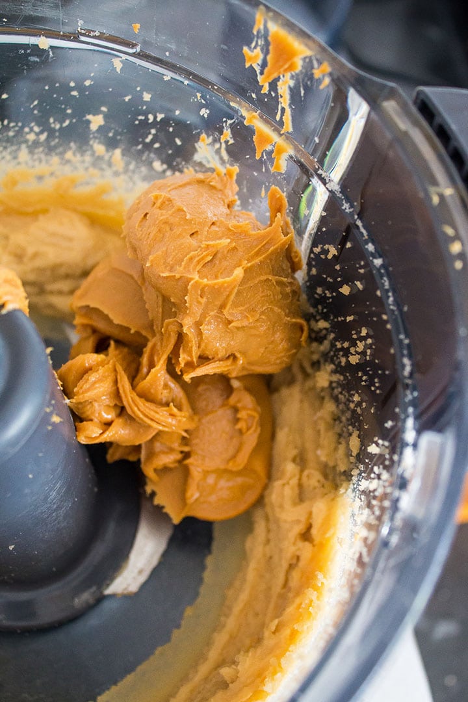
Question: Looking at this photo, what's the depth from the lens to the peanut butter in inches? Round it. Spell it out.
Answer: ten inches

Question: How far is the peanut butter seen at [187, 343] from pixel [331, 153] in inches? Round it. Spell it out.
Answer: three inches

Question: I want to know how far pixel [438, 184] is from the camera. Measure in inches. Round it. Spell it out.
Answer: nine inches

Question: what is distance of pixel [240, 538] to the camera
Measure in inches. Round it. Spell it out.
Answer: eleven inches

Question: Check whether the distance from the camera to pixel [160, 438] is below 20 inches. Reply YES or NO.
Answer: YES

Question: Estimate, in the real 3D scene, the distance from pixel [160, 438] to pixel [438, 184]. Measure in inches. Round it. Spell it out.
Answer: four inches

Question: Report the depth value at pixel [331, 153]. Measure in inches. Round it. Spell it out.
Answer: ten inches

